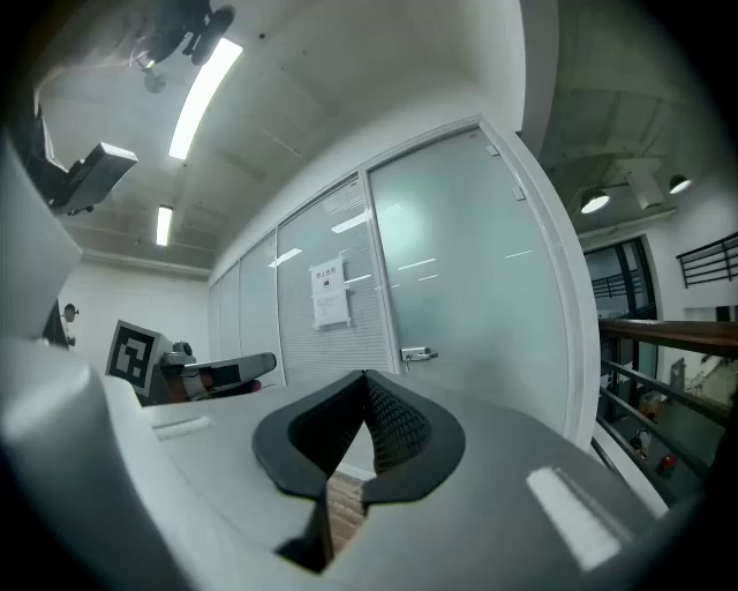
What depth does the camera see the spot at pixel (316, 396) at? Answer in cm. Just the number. 7.3
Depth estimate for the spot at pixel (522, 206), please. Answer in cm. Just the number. 64.5
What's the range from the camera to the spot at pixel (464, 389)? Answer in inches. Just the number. 28.9
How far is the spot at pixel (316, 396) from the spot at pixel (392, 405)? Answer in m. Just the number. 0.038
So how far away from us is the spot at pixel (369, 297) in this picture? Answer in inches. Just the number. 41.0
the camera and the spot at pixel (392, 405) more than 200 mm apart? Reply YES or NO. NO
